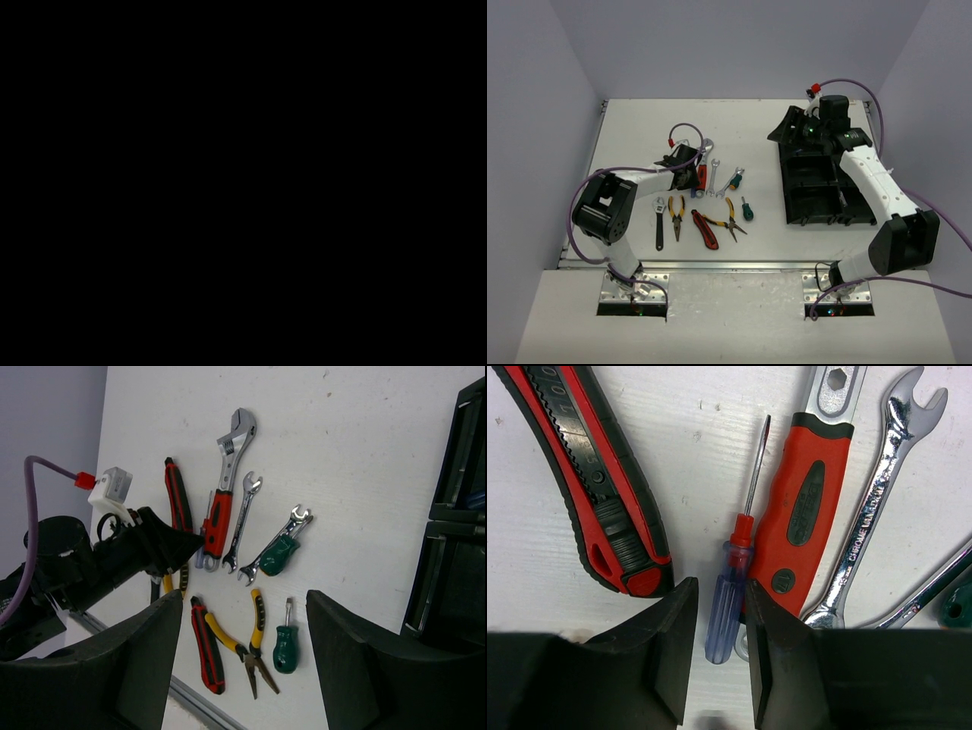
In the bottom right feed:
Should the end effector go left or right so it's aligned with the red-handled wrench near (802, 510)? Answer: right
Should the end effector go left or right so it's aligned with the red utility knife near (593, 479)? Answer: left
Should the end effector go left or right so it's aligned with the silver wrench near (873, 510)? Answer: right
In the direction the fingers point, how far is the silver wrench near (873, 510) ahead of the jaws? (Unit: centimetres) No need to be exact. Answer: 3 cm
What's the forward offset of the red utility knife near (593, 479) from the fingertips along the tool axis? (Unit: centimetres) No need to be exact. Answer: 2 cm
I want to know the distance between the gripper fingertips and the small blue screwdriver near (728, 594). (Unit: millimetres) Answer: 7 mm
